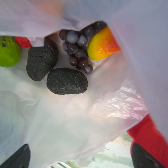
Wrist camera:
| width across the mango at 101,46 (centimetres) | 5 |
